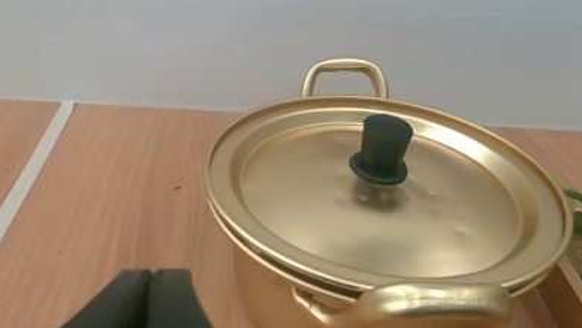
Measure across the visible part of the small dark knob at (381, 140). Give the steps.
Real span ≈ 3.2 cm
Edge pixels: (377, 183), (385, 114)
Span in pixels = √((385 − 377)² + (183 − 114)²) = 69 px
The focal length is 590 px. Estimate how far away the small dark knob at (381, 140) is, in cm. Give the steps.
Distance from the camera = focal length × real span / span in pixels = 590 × 3.2 / 69 = 27.4 cm
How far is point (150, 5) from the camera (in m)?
0.450
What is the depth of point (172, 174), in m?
0.413
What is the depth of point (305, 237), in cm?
24.8
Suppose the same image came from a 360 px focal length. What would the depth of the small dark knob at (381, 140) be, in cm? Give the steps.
Distance from the camera = focal length × real span / span in pixels = 360 × 3.2 / 69 = 16.7 cm
